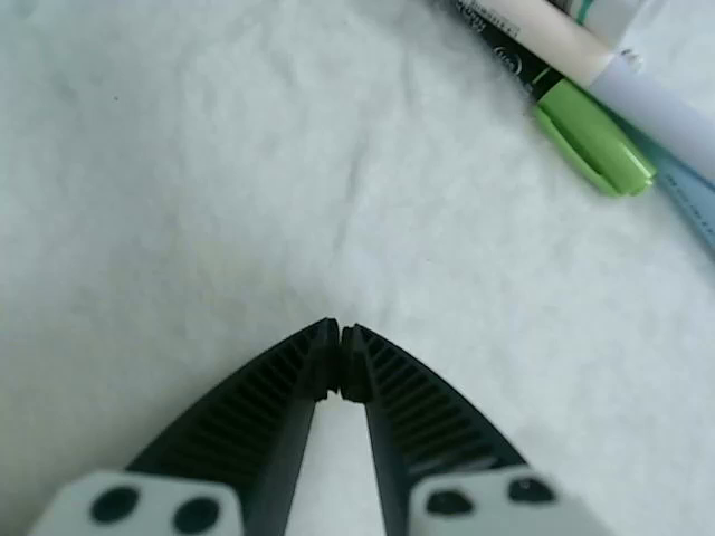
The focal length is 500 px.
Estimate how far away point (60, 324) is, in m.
0.140
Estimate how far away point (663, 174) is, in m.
0.145
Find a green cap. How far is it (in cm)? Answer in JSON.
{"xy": [592, 142], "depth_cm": 14.3}
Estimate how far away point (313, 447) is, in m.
0.140
